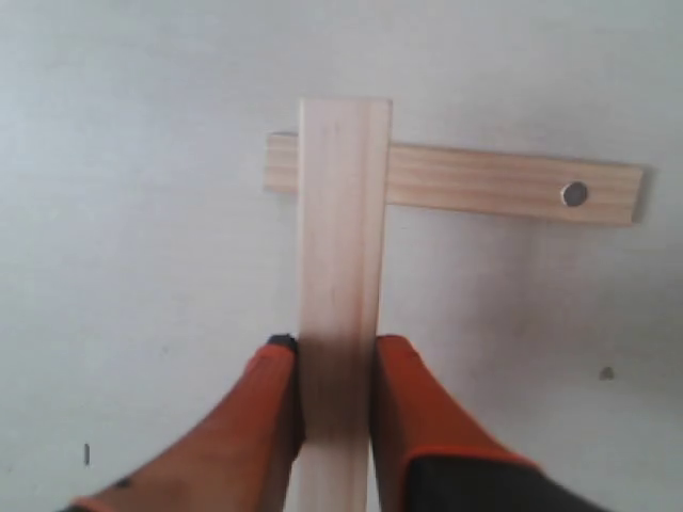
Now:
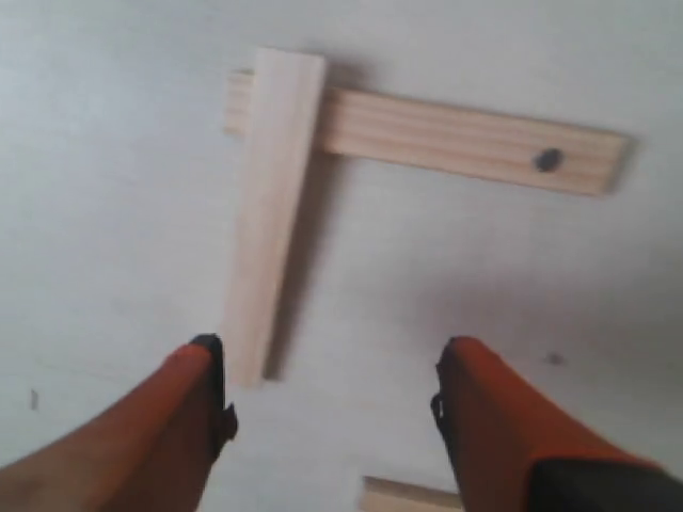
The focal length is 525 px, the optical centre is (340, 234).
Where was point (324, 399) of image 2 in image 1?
hidden
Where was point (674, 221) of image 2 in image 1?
out of view
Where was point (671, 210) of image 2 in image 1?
out of view
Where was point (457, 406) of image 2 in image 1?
on the gripper
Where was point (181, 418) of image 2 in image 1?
on the gripper
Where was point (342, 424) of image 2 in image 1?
hidden
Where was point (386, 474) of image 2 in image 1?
hidden
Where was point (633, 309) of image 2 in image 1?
out of view
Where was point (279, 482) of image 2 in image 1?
out of view
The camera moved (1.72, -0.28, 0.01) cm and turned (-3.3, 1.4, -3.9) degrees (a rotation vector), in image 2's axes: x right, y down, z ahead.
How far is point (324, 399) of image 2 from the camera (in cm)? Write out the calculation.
In image 1: hidden, so can't triangulate
Estimated depth ≈ 18.3 cm
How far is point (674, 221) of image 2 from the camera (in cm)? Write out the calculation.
In image 1: out of view, so can't triangulate
Estimated depth ≈ 15.5 cm
